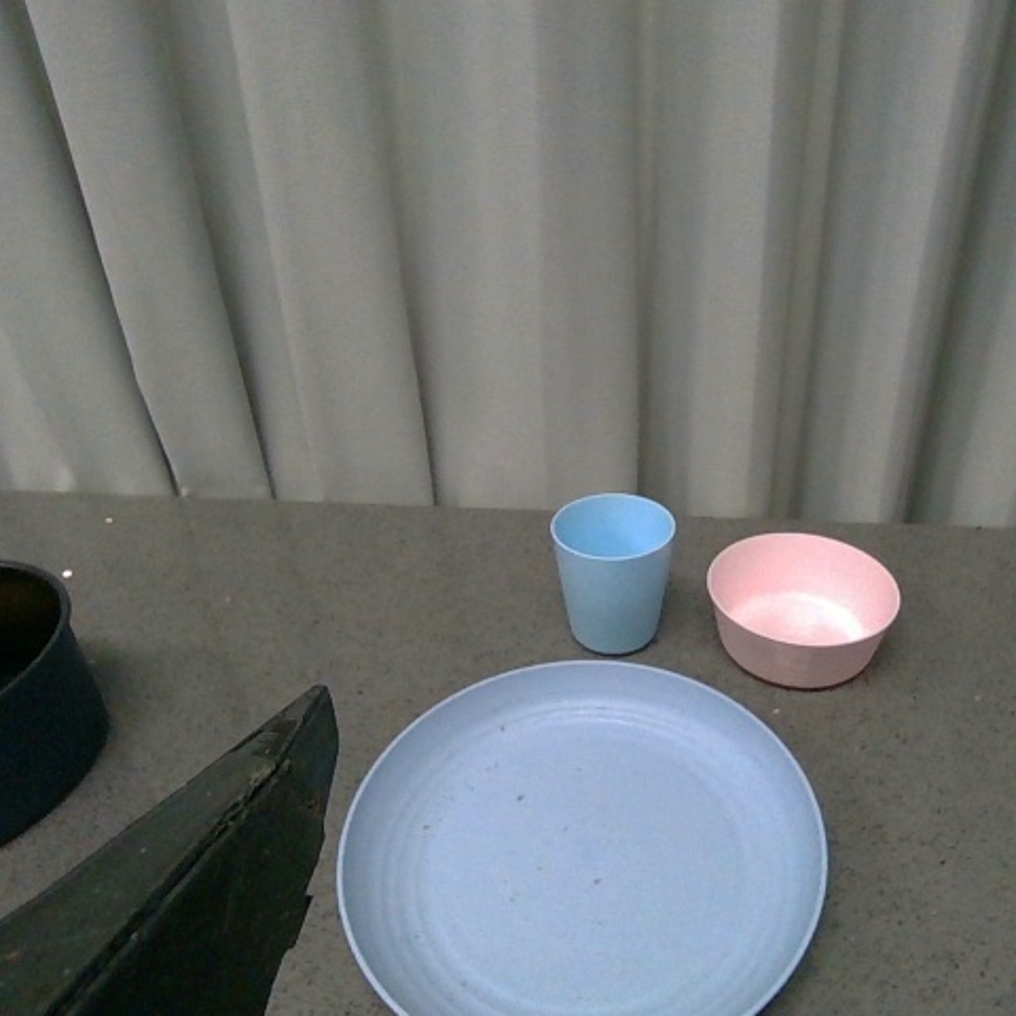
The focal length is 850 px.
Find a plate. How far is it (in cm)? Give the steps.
Location: (585, 837)
Endpoints: (341, 838), (826, 838)
Span in the image = 826 - 341 = 485 px
True span ~ 22.6 cm
Distance from the camera = focal length * true span / span in the image = 850 * 22.6 / 485 = 39.6 cm
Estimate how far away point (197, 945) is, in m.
0.07
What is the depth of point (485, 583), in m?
0.62
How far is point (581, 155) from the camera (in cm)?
56.2
